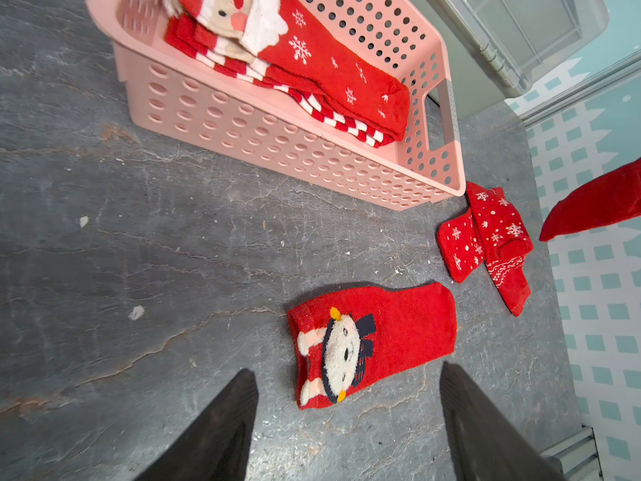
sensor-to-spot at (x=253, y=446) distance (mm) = 196
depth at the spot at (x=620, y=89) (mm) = 580
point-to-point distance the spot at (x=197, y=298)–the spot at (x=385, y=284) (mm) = 186
